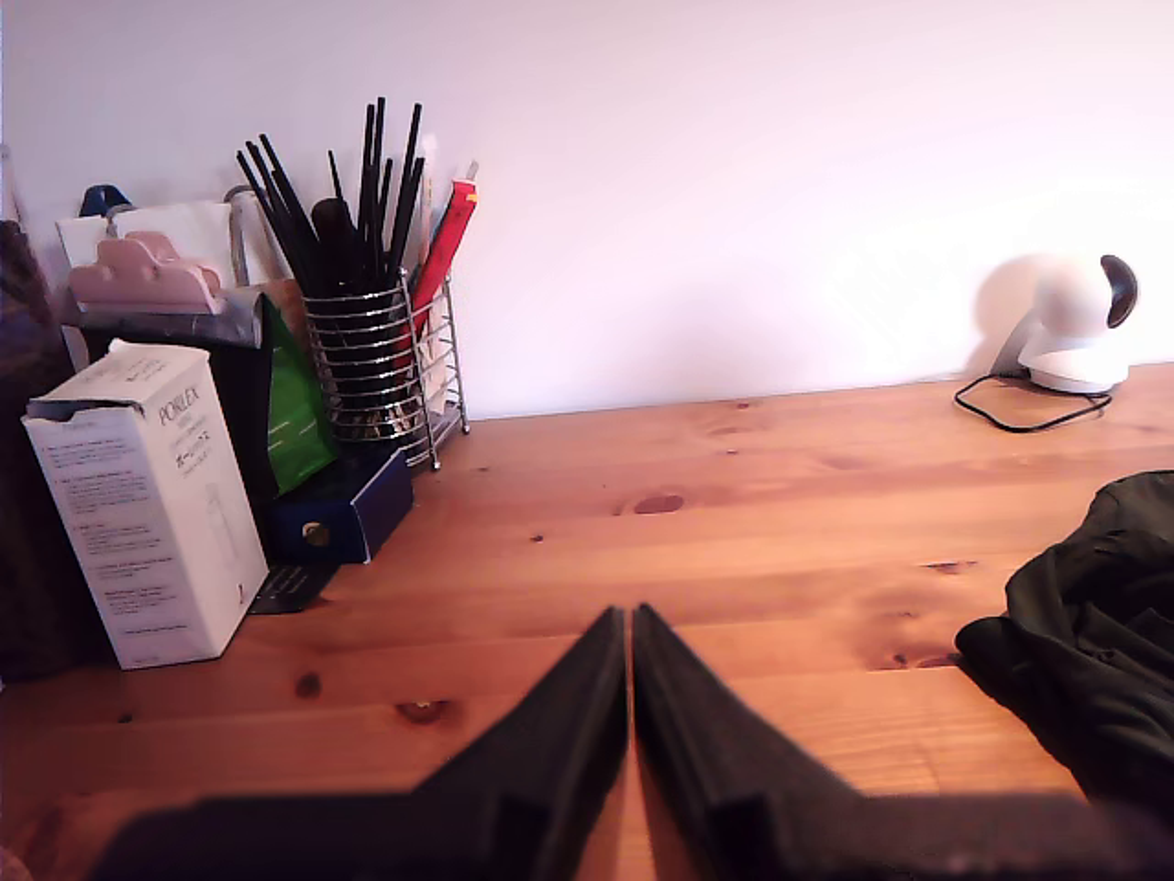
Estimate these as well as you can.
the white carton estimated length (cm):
17
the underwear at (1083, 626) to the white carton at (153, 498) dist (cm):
45
